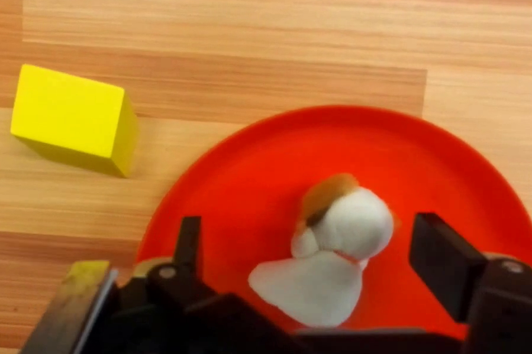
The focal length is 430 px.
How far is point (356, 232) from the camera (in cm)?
17.1
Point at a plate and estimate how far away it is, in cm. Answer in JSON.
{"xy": [243, 186], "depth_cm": 21.0}
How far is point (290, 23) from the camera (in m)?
0.206
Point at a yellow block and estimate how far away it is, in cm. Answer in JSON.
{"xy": [74, 119], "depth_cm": 17.2}
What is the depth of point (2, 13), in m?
0.209
